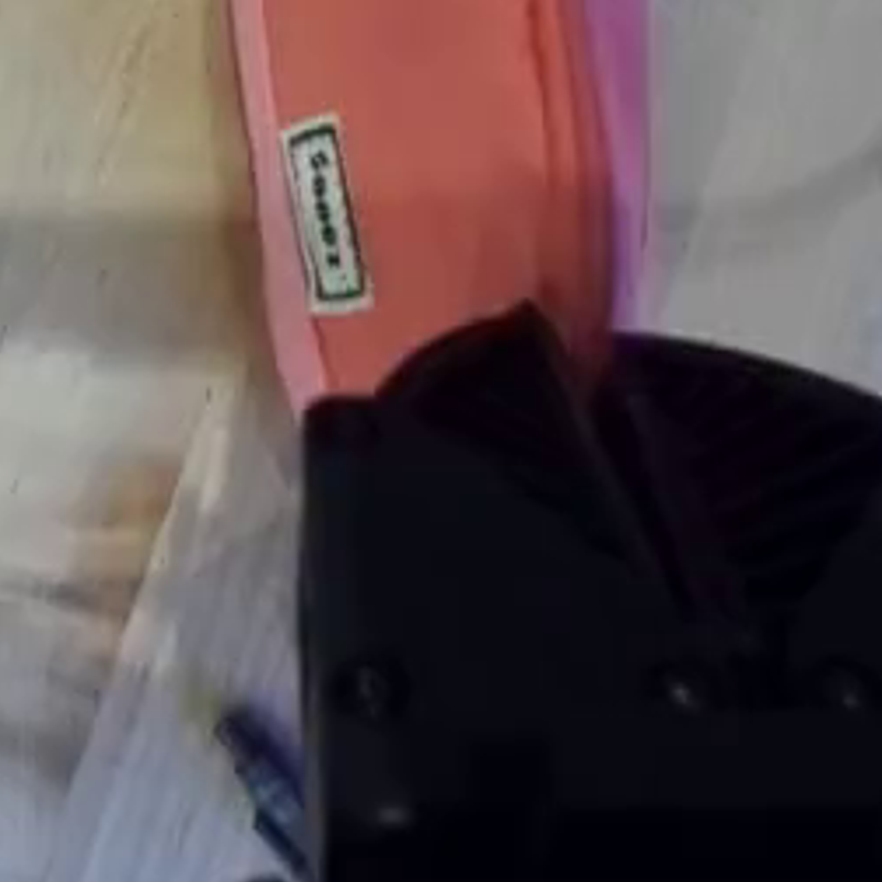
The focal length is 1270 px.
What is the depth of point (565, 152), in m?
0.20
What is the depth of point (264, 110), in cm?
26.3
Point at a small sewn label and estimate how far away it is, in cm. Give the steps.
Location: (341, 292)
Endpoints: (311, 122), (342, 312)
Apparent size = sqrt((342 - 311)^2 + (312 - 122)^2) = 193 px
True size ≈ 3.6 cm
Distance from the camera = focal length * true size / apparent size = 1270 * 3.6 / 193 = 23.7 cm
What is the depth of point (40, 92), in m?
0.28
